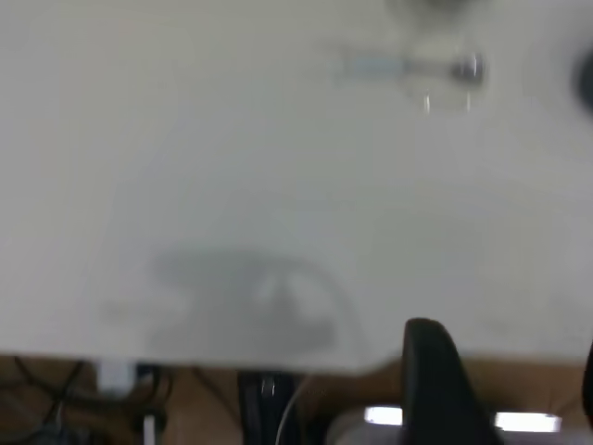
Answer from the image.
**Question:** Quick one: depth of the spot at x=557, y=315, in m? Round it.
**Answer:** 0.55

**Question:** Depth estimate for the spot at x=169, y=211, please. (in m) Round it.
**Answer:** 0.54

**Question:** depth of the spot at x=49, y=28
(in m) Round it.
**Answer:** 0.54

